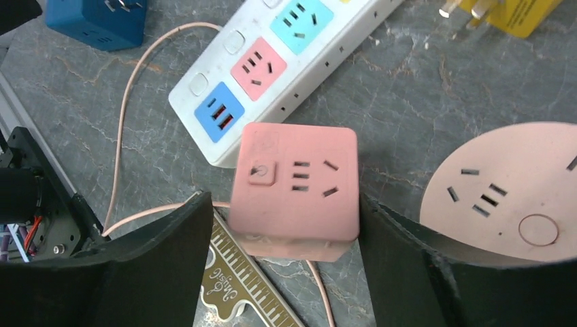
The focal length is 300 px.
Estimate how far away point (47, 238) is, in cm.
32.4
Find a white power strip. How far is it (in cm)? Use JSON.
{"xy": [285, 41], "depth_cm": 19.4}
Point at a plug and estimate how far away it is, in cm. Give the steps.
Pixel: (259, 67)
Edge pixels: (240, 85), (275, 51)
Apparent size = √((275 - 240)² + (85 - 51)²) = 49 px
Physical size ≈ 3.3 cm
Depth = focal length · physical size / apparent size = 300 · 3.3 / 49 = 20.2 cm
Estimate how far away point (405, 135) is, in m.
0.19
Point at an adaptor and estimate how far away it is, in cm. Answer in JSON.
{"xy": [293, 217], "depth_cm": 13.2}
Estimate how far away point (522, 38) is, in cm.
16.4
